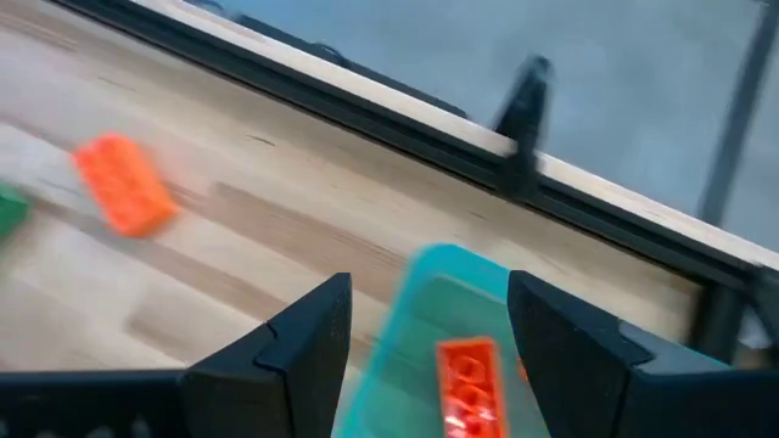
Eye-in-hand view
The off-center distance of the orange block @ x=128, y=190 from the gripper centerline is 0.184 meters to the left.
To line the gripper up with the green block @ x=15, y=206, it needs to move 0.260 meters to the left.
For the fingertips to be even with the orange block @ x=128, y=190, the arm must advance 0.146 meters.
